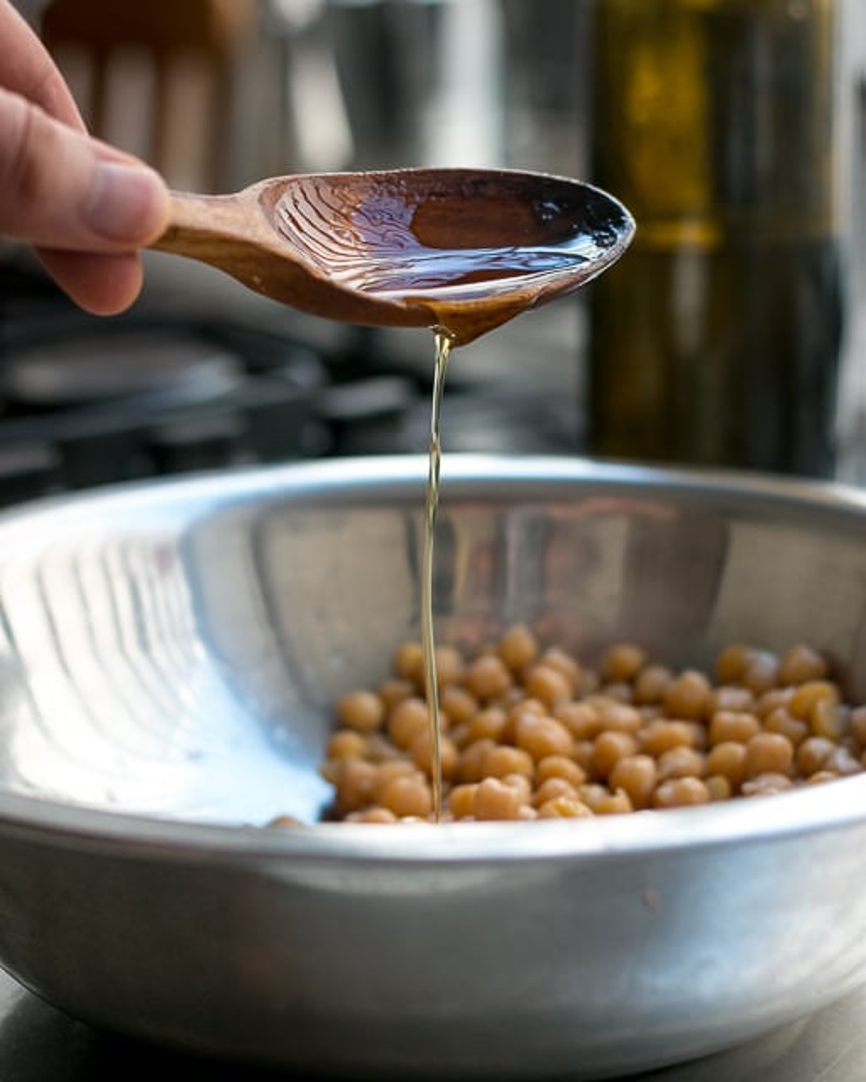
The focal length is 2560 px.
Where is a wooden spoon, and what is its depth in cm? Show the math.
Pixel: (406, 244)
Edges: (156, 240), (626, 244)
Span in pixels = √((626 − 156)² + (244 − 240)²) = 470 px
True span ≈ 9.5 cm
Depth = focal length × true span / span in pixels = 2560 × 9.5 / 470 = 51.7 cm
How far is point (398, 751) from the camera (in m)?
0.607
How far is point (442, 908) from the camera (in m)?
0.396
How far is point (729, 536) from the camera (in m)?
0.607
